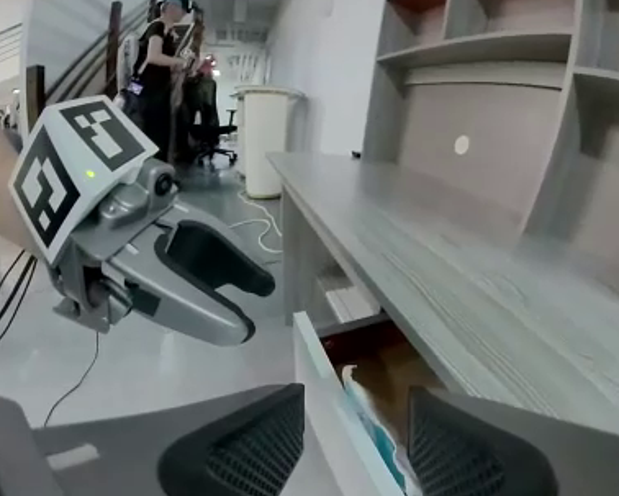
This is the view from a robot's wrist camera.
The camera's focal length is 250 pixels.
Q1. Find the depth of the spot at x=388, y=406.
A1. about 20.8 centimetres

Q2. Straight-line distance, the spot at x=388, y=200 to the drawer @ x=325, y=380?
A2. about 31.3 centimetres

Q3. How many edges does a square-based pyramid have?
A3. Eight edges

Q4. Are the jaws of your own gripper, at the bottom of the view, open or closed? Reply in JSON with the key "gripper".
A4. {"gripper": "open"}

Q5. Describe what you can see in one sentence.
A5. A grey wooden desk with shelves has a drawer pulled out with something white and teal inside, while another gripper with a black-and-white marker cube is on the left and a person stands in the background.

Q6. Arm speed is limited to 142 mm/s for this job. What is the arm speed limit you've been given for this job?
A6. My arm speed limit is 142 mm/s.

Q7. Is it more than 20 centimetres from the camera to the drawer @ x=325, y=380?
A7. no

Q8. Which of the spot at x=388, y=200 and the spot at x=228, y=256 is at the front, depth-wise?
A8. the spot at x=228, y=256

